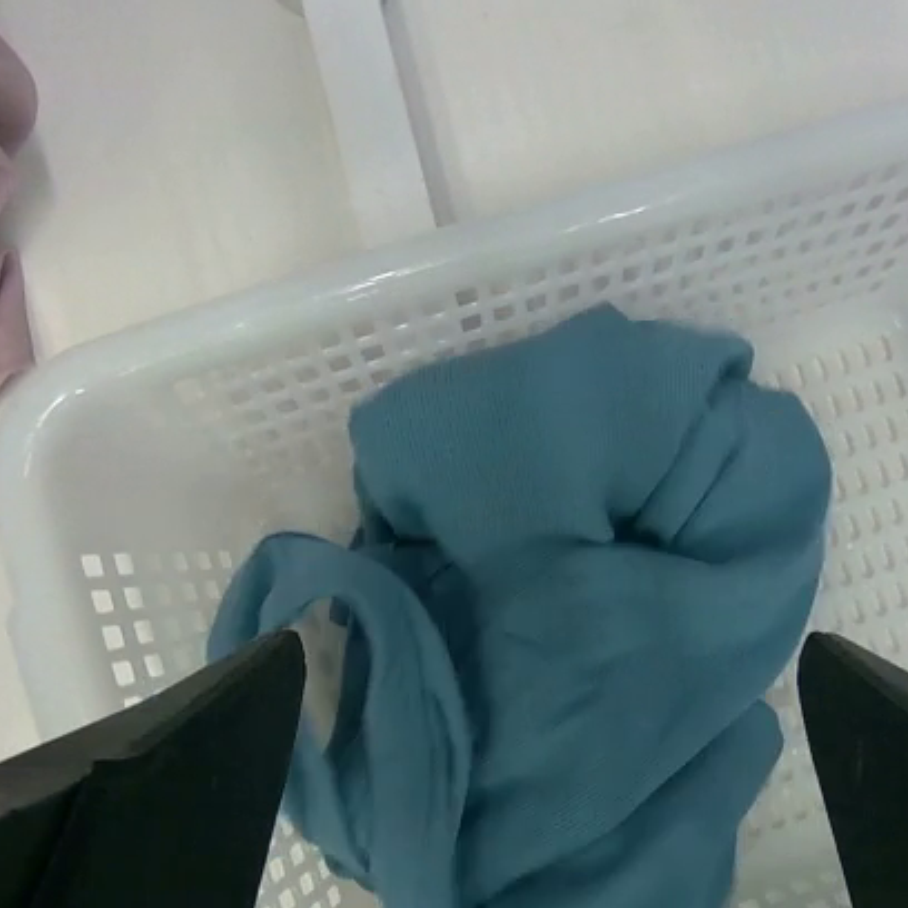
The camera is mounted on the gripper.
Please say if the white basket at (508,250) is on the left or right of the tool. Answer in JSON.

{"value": "left"}

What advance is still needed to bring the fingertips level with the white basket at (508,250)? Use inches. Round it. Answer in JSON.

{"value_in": 5}

